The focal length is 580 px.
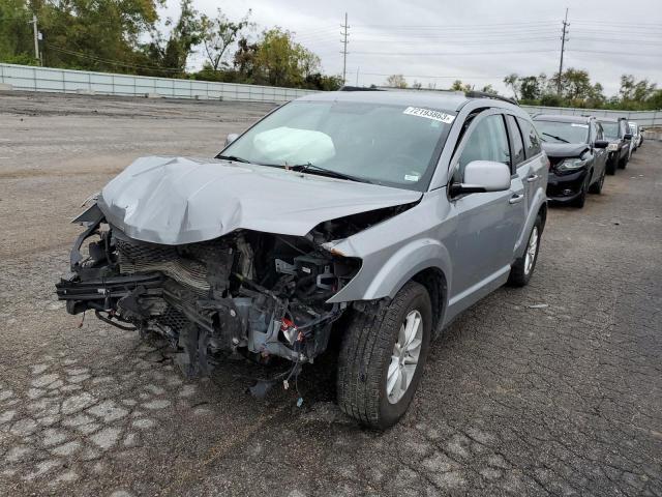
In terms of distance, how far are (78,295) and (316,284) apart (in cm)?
139

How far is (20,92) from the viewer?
105 feet

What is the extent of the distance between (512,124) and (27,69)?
37056mm

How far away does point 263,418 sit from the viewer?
3281 mm

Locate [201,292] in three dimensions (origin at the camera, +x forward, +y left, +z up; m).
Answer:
(2.99, 0.67, -0.23)

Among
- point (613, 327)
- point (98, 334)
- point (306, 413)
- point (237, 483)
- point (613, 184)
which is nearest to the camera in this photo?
point (237, 483)

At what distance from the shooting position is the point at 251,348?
285cm

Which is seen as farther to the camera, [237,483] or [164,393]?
[164,393]

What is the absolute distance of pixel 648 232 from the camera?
31.4 ft

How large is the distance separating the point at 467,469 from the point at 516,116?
354 centimetres

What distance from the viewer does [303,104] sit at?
4762mm

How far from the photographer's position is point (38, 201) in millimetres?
8375

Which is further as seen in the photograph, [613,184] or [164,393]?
[613,184]

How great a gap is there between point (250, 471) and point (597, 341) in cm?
318

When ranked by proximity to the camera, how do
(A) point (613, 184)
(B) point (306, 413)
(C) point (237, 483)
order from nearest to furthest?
(C) point (237, 483) → (B) point (306, 413) → (A) point (613, 184)

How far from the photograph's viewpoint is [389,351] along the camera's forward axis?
3016mm

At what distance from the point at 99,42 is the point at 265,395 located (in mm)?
72776

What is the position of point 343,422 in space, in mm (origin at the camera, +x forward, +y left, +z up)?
(3295, -73, -989)

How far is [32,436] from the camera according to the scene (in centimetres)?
300

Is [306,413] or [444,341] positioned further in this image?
[444,341]

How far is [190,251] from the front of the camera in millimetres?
3129

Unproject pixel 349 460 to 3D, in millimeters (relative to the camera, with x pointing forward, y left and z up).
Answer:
(2971, -93, -1082)

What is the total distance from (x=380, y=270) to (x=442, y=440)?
1.05 meters
